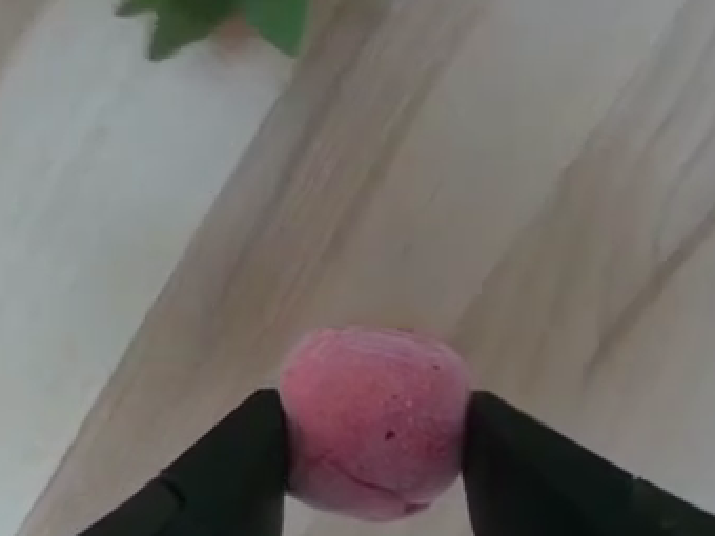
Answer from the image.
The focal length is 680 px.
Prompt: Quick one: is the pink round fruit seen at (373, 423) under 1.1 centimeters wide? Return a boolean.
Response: false

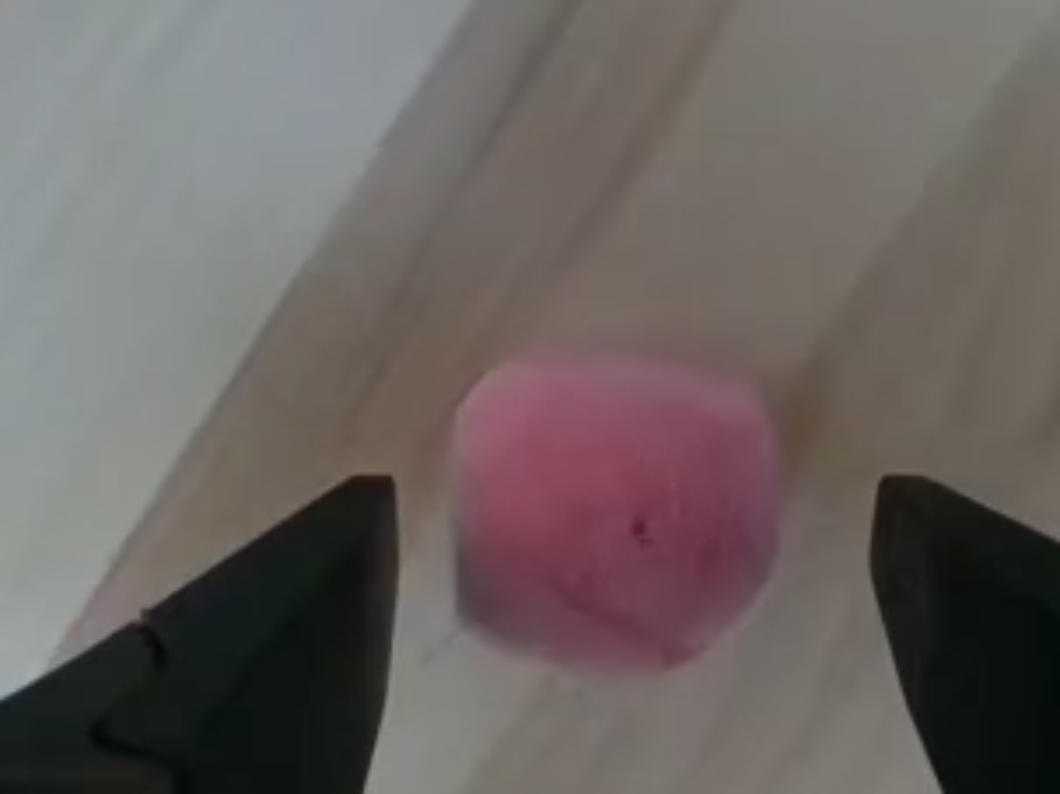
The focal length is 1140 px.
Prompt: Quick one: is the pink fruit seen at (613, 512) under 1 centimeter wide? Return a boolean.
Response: false

